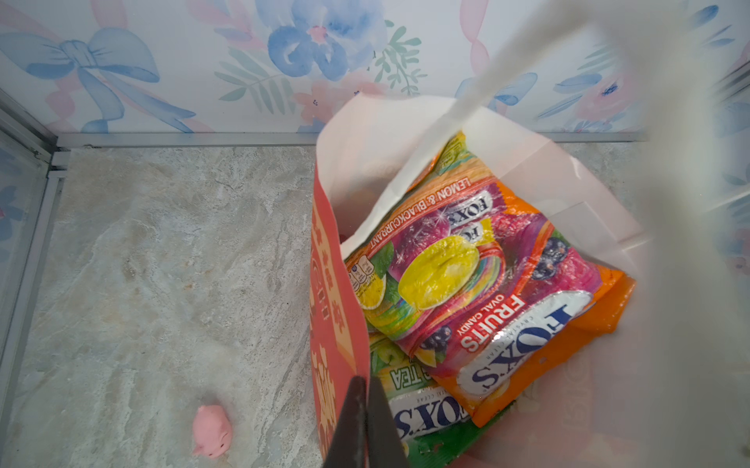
Prompt: How far off are the gripper fingertips from the green packet at (436, 428)?
Response: about 4.1 in

